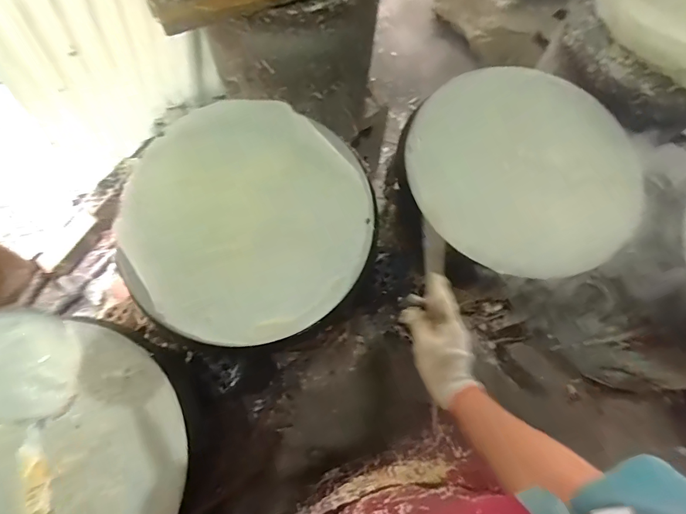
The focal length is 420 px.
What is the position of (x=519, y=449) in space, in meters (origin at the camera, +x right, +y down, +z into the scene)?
(0.187, 0.205, 0.446)

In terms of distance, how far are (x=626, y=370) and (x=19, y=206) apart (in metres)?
1.948

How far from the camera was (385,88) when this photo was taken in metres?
1.769

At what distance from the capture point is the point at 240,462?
0.965 m

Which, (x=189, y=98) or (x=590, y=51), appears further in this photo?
(x=189, y=98)

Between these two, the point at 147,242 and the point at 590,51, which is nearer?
the point at 147,242

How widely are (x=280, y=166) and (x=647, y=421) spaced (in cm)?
147.9

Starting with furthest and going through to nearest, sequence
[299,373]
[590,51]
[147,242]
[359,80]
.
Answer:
[299,373] > [359,80] > [590,51] > [147,242]

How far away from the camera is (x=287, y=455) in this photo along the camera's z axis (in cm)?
127.6

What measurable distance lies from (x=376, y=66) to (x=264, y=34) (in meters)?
1.099

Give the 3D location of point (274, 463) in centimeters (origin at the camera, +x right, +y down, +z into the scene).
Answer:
(-20.7, 62.0, 126.0)

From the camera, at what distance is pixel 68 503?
55.7 centimetres

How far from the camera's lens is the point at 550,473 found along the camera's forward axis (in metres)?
0.422

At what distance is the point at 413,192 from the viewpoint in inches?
26.55

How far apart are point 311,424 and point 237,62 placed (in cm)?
103.9

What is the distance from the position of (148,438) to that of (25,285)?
1148mm

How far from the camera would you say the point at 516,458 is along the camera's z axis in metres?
0.442

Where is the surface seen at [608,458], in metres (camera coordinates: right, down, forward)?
(0.791, 0.602, 1.252)

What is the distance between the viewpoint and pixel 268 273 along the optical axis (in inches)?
25.47

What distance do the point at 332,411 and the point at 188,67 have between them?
1.242 meters

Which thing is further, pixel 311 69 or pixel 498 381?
pixel 498 381

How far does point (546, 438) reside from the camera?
0.451 meters

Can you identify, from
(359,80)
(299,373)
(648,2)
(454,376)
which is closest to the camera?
(454,376)
